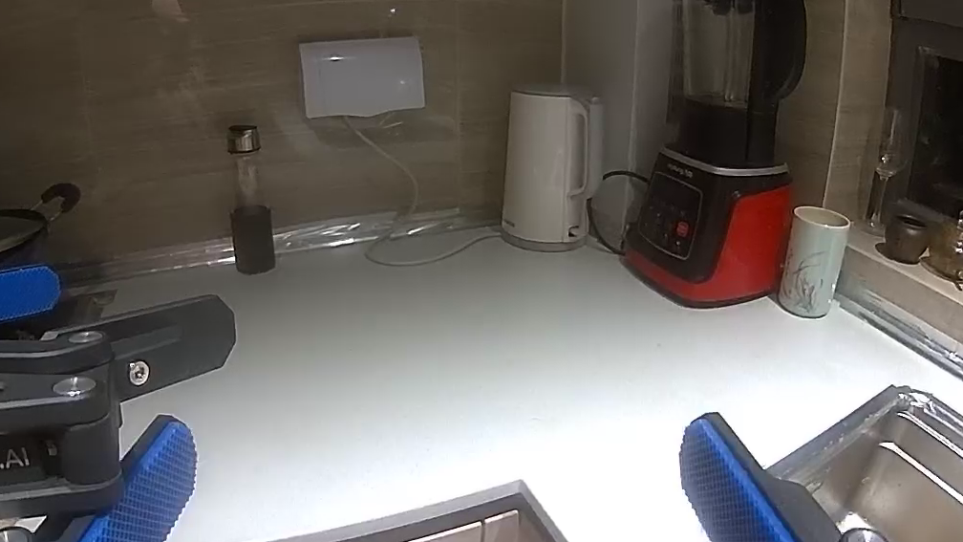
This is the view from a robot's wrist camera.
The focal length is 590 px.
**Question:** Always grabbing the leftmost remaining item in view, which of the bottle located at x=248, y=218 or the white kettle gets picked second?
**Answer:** The white kettle.

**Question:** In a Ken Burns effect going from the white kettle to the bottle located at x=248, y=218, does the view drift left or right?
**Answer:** Left.

